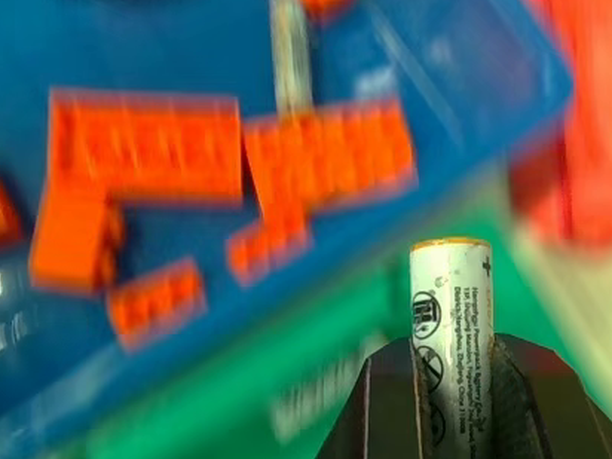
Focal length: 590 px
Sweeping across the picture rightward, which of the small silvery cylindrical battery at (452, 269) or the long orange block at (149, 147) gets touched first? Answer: The long orange block
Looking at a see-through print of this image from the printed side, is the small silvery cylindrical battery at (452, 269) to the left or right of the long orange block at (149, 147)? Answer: Right
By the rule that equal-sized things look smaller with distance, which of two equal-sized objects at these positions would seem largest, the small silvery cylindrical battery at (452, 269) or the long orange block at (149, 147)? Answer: The small silvery cylindrical battery
